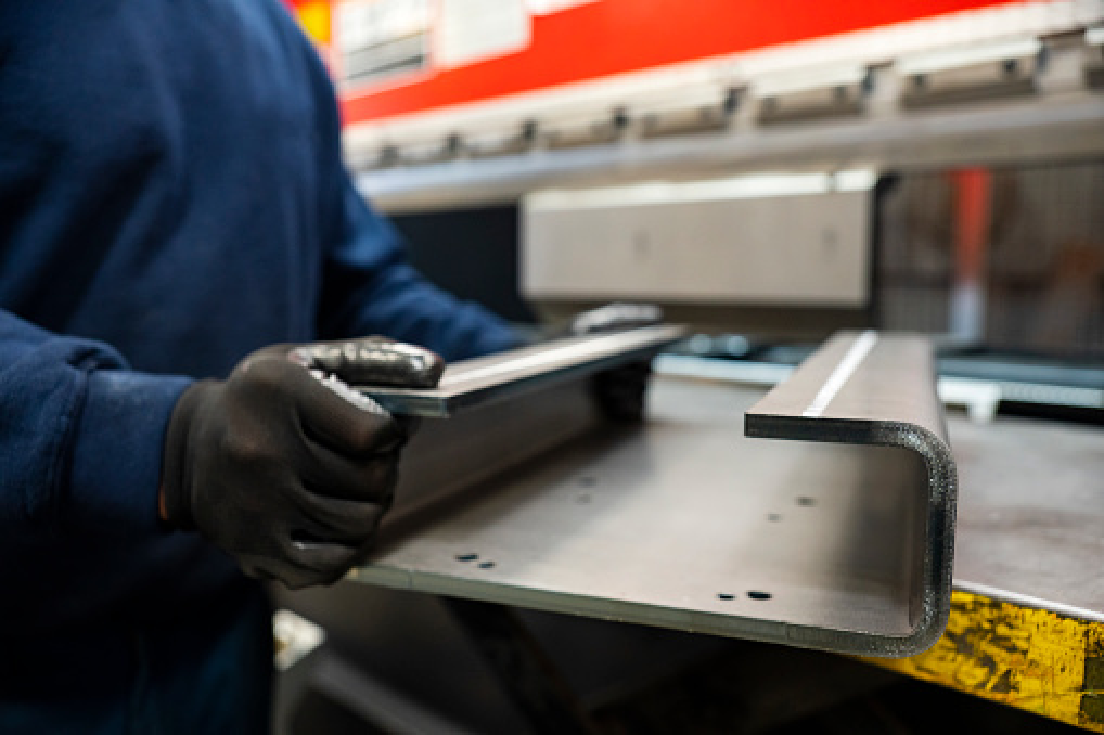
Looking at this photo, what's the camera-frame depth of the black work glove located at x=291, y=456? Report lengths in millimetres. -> 489 mm.
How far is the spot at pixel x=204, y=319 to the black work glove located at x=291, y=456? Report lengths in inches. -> 9.2 in.
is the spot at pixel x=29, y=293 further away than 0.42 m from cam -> Yes.
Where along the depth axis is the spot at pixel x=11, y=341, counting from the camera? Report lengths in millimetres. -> 511 mm.
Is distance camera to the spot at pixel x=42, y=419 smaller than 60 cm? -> Yes.
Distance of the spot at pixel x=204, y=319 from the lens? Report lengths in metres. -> 0.681 m.
